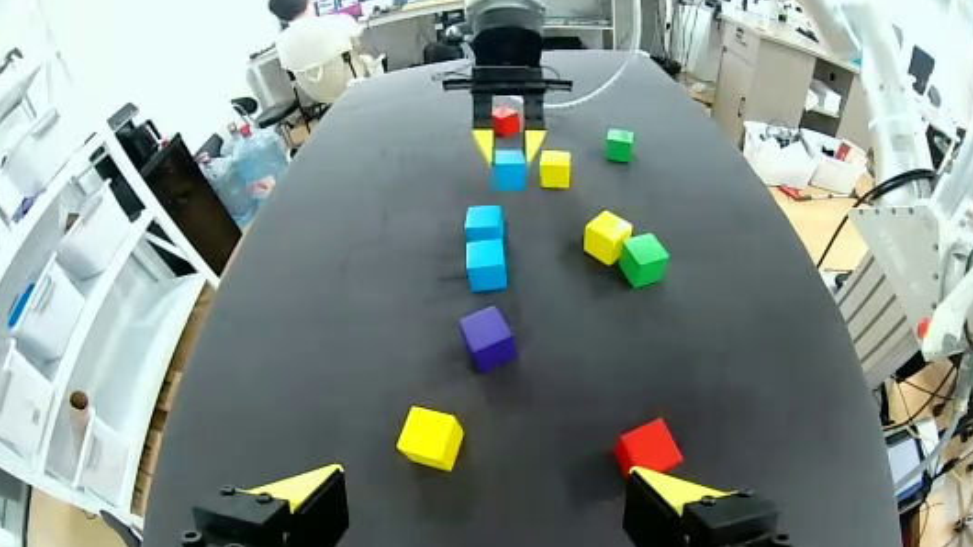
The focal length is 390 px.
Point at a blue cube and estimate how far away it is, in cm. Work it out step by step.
Position in the image: (485, 254)
Opposite edges: (482, 240), (489, 291)
Apparent span = sqrt((489 - 482)^2 + (291 - 240)^2) = 51 px
Actual span: about 4.3 cm
Distance = focal length * actual span / apparent span = 390 * 4.3 / 51 = 32.9 cm
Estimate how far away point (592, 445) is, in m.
0.24
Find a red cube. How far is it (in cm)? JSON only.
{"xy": [647, 446], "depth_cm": 20.8}
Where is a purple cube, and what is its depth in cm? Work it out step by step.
Position in the image: (489, 336)
Opposite edges: (478, 311), (499, 364)
Apparent span = sqrt((499 - 478)^2 + (364 - 311)^2) = 57 px
Actual span: about 4.0 cm
Distance = focal length * actual span / apparent span = 390 * 4.0 / 57 = 27.4 cm
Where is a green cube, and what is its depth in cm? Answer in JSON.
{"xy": [643, 259], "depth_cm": 28.5}
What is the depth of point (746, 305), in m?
0.28
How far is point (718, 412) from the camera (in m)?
0.24
